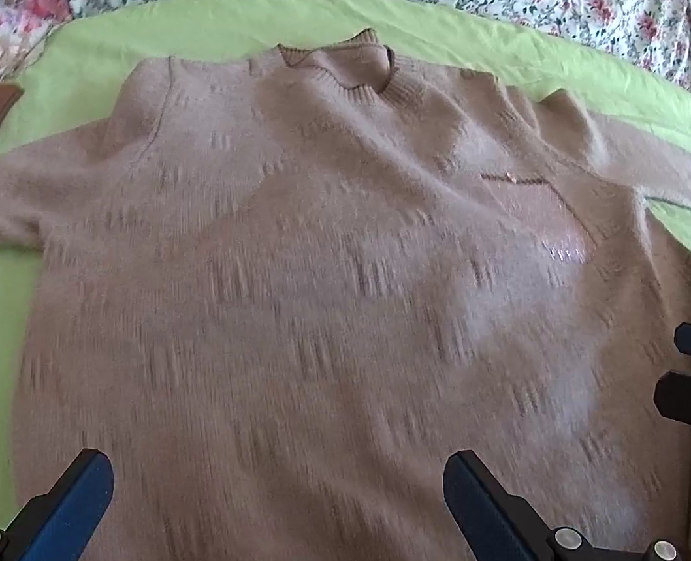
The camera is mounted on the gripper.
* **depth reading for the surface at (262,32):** 0.376 m
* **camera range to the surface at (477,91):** 0.343 m
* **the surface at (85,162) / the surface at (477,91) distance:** 0.342 m
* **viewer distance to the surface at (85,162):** 0.237 m
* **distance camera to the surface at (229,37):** 0.368 m
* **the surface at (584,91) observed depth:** 0.392 m
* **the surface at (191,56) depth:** 0.347 m
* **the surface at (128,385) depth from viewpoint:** 0.154 m
